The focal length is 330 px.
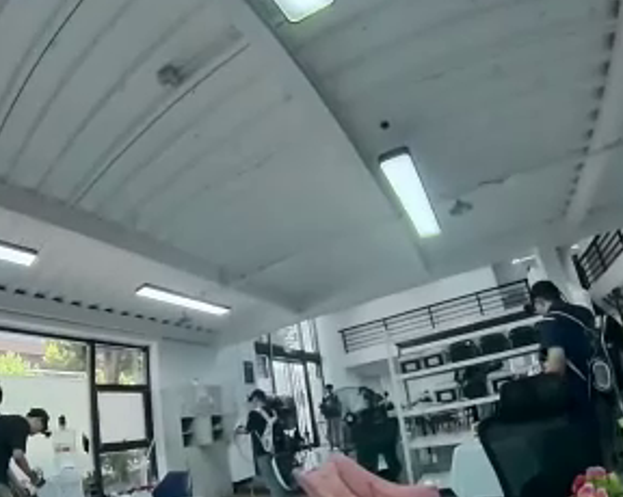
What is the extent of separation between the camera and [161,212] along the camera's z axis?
8.683 feet

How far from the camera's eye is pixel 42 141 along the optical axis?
175.6 centimetres

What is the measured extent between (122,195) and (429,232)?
250.0 centimetres

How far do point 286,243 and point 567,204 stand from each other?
3164 millimetres

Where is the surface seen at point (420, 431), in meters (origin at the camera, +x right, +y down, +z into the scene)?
(1.300, 2.073, 3.265)

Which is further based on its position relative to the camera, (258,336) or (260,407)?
(258,336)

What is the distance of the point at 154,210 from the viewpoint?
259.9 cm

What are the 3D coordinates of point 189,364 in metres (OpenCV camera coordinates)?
(-1.861, 1.657, 4.516)

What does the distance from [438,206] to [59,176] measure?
3165mm

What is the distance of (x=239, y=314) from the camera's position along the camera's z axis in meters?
4.80

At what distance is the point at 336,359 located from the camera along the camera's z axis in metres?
4.17

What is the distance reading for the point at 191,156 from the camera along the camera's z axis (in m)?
2.21

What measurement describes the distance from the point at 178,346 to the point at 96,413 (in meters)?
1.54

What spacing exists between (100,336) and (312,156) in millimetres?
3627

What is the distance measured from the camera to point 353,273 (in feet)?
13.47

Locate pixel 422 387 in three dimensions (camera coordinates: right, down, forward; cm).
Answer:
(128.8, 153.9, 335.2)

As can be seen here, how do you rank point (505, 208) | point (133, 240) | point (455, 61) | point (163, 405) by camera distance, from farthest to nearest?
point (163, 405), point (505, 208), point (133, 240), point (455, 61)

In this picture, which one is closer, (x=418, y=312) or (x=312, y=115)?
(x=312, y=115)

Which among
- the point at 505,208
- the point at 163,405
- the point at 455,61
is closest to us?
the point at 455,61

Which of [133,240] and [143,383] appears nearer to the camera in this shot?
[133,240]

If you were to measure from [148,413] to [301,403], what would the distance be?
2224mm

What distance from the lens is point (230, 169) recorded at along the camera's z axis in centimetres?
237.2

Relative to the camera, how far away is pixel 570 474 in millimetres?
812
